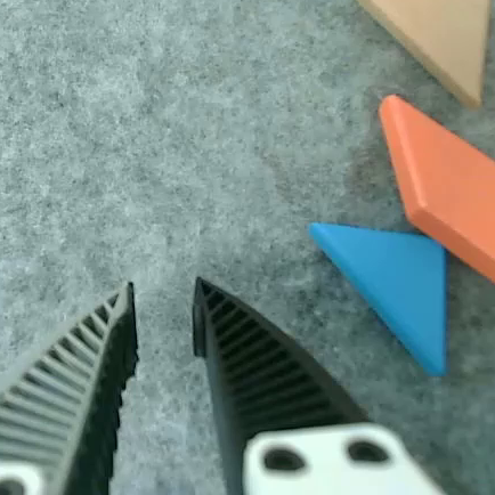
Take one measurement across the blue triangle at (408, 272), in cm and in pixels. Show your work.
True size ≈ 2.1 cm
Endpoints: (372, 304), (440, 246)
Size in the image = √((440 − 372)² + (304 − 246)²) = 89 px
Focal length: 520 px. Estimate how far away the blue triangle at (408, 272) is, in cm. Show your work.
Distance = focal length × true size / size in the image = 520 × 2.1 / 89 = 12.3 cm
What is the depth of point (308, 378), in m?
0.089
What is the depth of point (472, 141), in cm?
12.8
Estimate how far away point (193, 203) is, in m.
0.134
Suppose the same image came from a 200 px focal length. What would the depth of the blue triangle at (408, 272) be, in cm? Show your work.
Distance = focal length × true size / size in the image = 200 × 2.1 / 89 = 4.7 cm
